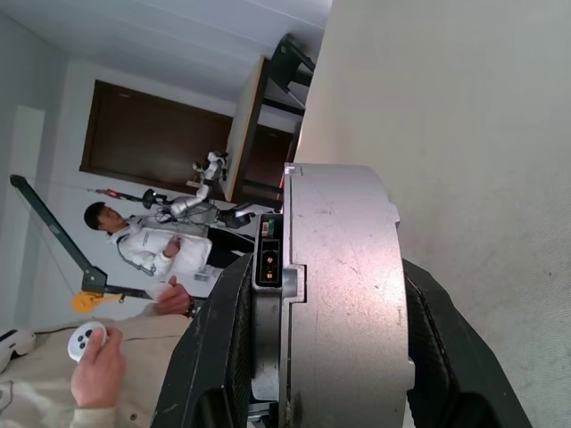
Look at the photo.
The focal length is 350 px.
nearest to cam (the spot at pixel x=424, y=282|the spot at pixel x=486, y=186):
the spot at pixel x=424, y=282
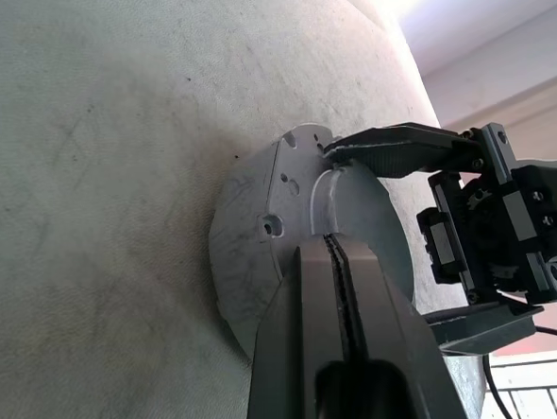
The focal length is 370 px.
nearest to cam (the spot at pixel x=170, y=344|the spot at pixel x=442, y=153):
the spot at pixel x=170, y=344
